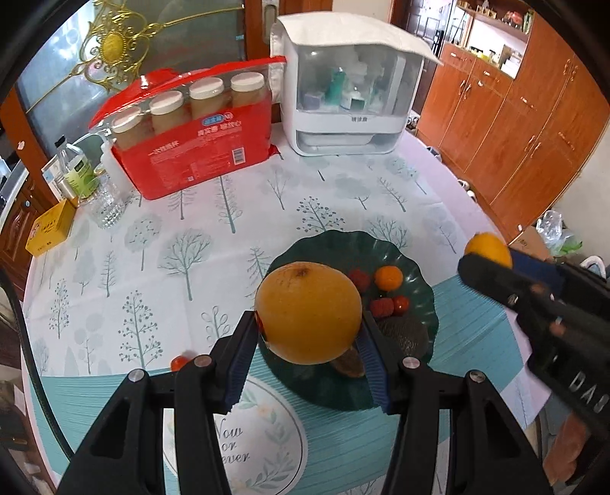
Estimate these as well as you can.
Input: From the camera's viewpoint, does the large yellow-orange fruit at pixel [308, 306] sit closer or farther than the dark green wavy plate at pixel [344, 251]?
Output: Closer.
Input: Does the large yellow-orange fruit at pixel [308, 306] measure narrower than 8 centimeters? Return a boolean.
Output: True
